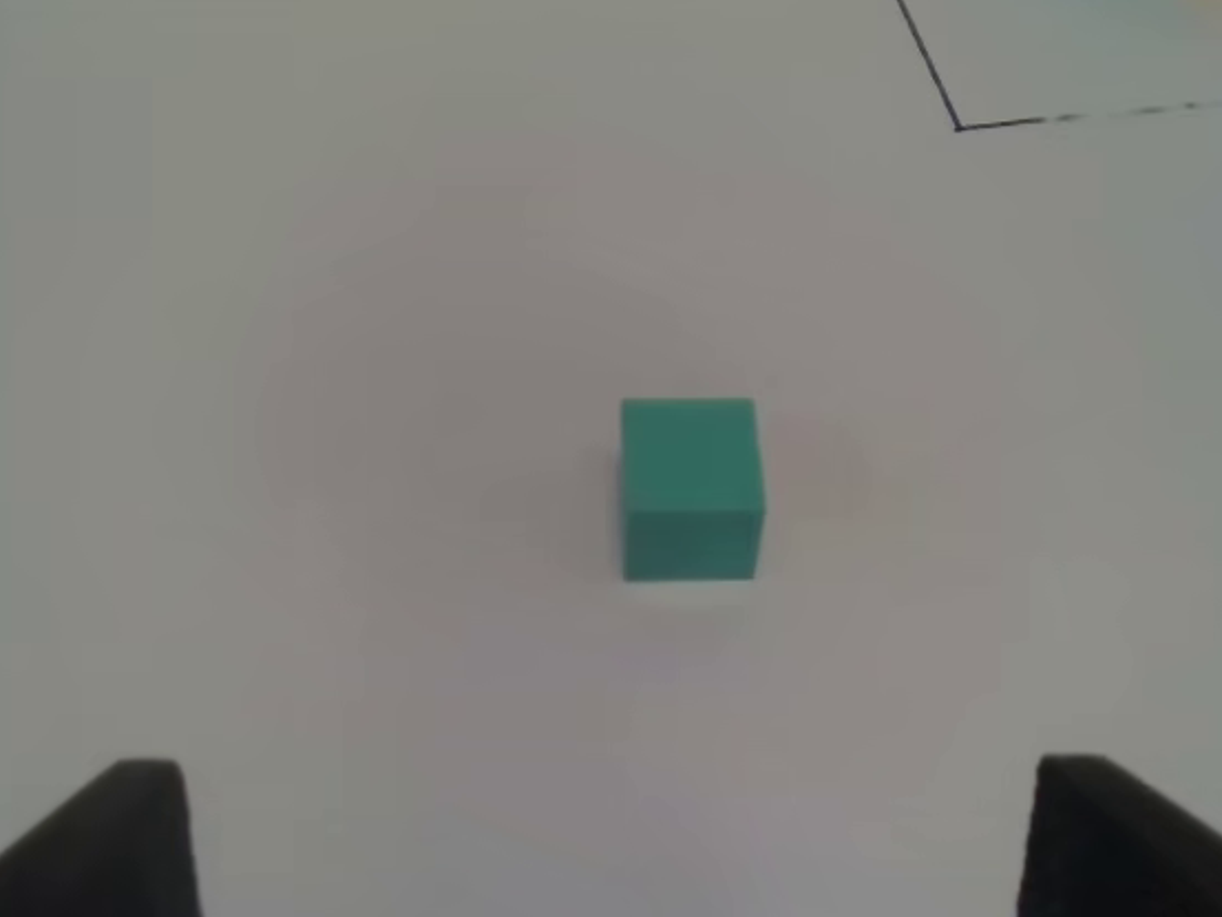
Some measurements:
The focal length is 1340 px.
To grasp the teal cube seen at [692, 467], what opening width is needed? Spell it out.
Four centimetres
What distance is the teal cube seen at [692, 467] from the camera at? Spell it out.
Thirty-six centimetres
